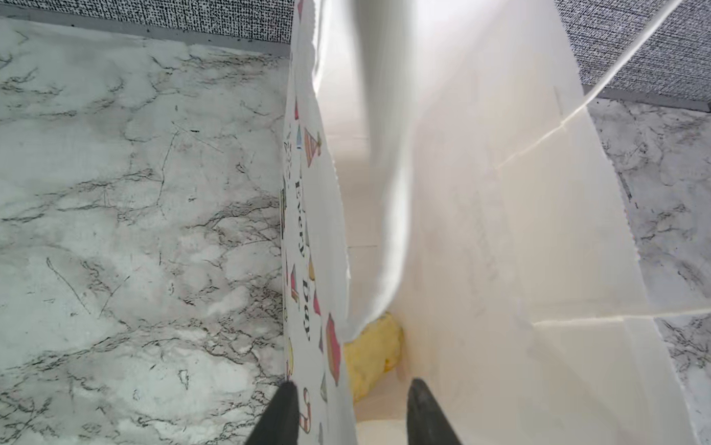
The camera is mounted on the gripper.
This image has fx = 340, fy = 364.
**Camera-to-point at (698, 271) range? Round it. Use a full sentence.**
In this image, the depth of the point at (698, 271) is roughly 21 inches.

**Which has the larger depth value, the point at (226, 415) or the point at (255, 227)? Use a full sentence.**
From the camera's viewpoint, the farther of the point at (226, 415) and the point at (255, 227) is the point at (255, 227).

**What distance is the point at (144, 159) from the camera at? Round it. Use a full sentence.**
The estimated depth of the point at (144, 159) from the camera is 14 inches.

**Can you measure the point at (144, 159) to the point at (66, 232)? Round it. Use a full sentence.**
The Euclidean distance from the point at (144, 159) to the point at (66, 232) measures 4 inches.

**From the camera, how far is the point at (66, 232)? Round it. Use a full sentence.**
The z-distance from the camera to the point at (66, 232) is 12 inches.

